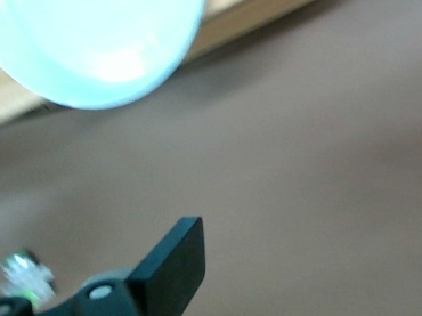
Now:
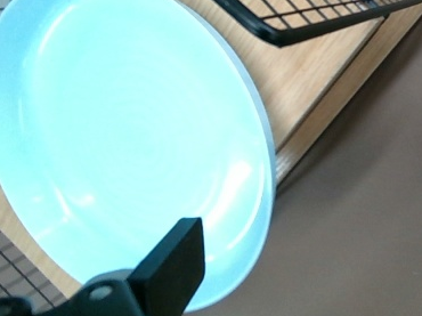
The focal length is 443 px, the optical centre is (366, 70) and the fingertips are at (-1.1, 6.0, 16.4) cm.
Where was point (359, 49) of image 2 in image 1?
out of view
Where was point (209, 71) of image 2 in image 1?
out of view
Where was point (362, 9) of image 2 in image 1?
out of view
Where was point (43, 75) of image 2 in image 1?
out of view
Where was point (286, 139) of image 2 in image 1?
[209, 17]
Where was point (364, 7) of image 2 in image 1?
out of view
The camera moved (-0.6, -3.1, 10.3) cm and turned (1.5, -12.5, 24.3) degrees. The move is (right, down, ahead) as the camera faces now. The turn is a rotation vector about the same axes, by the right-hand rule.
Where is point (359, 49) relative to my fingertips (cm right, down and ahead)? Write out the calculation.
In image 1: out of view, so can't triangulate
Depth ≈ 20.9 cm
Right of the camera = (x − centre x) × depth ÷ focal length = (359 − 366) × 20.9 ÷ 443 = -0.3 cm
Down from the camera = (y − centre y) × depth ÷ focal length = (49 − 70) × 20.9 ÷ 443 = -1.0 cm
From the fingertips = (right, down, depth) − fingertips = (-0.3, -1.0, 20.9) − (-1.1, 6.0, 16.4) = (0.8, -7.0, 4.5) cm
If I closed now, would that point be between the fingertips? no
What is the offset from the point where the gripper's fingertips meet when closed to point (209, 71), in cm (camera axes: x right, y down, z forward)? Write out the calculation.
In image 1: out of view, so can't triangulate
Depth ≈ 21.0 cm
Right of the camera = (x − centre x) × depth ÷ focal length = (209 − 366) × 21.0 ÷ 443 = -7.4 cm
Down from the camera = (y − centre y) × depth ÷ focal length = (71 − 70) × 21.0 ÷ 443 = 0.0 cm
From the fingertips = (right, down, depth) − fingertips = (-7.4, 0.0, 21.0) − (-1.1, 6.0, 16.4) = (-6.3, -6.0, 4.6) cm
If I closed now, would that point be between the fingertips? no
